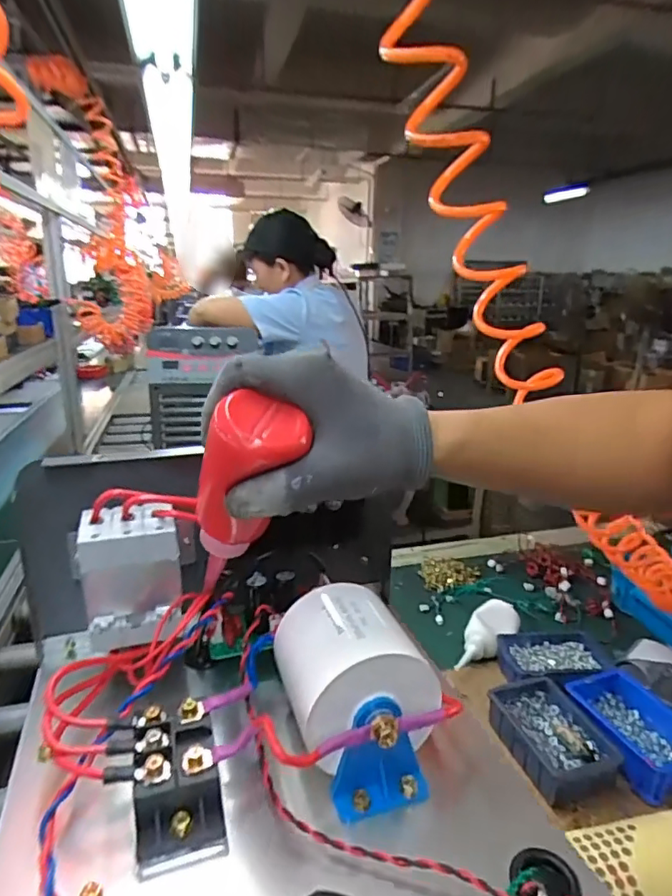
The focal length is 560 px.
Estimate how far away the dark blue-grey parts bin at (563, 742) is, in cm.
67.4
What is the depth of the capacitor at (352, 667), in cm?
30.8
